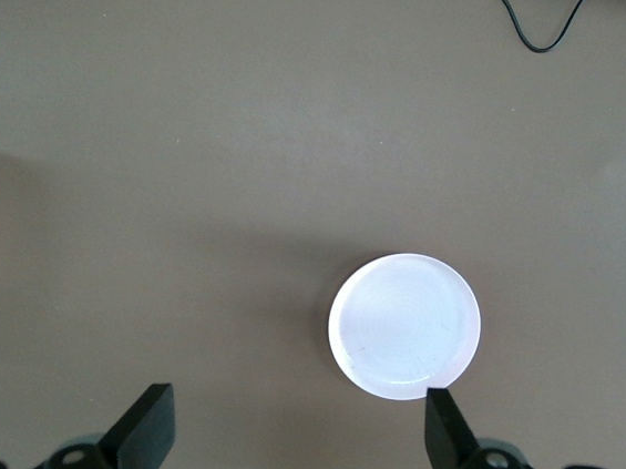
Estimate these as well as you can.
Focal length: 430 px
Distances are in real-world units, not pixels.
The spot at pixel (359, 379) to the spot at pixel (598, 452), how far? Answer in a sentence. I get 34.1 centimetres.
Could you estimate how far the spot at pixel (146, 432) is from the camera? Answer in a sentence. I'd say 12.9 centimetres.
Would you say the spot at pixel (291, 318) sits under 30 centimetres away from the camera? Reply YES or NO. NO.
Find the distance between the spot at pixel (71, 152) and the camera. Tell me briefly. Close to 52.4 centimetres.
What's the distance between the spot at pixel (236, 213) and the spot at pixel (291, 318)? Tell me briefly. Somewhere around 14.7 centimetres.
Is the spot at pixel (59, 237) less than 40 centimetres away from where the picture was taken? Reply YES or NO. NO.
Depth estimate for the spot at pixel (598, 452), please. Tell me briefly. Roughly 54.4 centimetres.
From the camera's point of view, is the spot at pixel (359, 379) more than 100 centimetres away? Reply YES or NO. NO.
